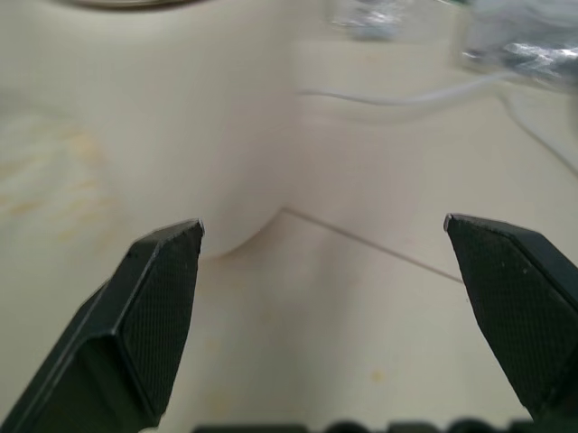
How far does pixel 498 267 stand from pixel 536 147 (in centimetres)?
30.1

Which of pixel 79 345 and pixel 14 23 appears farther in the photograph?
pixel 14 23

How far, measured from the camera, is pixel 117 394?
0.203ft

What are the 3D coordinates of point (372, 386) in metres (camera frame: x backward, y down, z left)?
(-0.181, 0.088, -0.044)

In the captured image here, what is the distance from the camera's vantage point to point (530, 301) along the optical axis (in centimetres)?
6.8

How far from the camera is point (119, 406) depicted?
62 mm

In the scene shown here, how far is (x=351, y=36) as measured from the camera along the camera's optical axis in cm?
41.1

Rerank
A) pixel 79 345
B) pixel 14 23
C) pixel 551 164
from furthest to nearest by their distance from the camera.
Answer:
pixel 551 164 → pixel 14 23 → pixel 79 345

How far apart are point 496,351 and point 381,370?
11.8 centimetres

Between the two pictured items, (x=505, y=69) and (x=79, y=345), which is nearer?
(x=79, y=345)

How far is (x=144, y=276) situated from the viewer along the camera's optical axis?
0.066 metres

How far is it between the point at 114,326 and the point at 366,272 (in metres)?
0.195

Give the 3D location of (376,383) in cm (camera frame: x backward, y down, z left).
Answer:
(-18.2, 8.7, -4.6)

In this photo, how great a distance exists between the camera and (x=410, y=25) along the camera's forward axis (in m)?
0.430

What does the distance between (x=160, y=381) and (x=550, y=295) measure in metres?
0.075

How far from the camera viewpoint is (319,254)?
241 millimetres

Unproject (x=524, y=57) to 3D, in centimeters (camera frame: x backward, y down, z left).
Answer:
(-36.0, -16.3, -24.4)

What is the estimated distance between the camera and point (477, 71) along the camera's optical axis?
378 millimetres

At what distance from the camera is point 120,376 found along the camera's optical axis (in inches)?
2.42

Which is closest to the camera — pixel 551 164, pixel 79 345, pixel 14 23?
pixel 79 345

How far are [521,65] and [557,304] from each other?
393 millimetres

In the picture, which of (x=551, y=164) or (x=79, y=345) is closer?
(x=79, y=345)

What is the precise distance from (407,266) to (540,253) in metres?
0.171
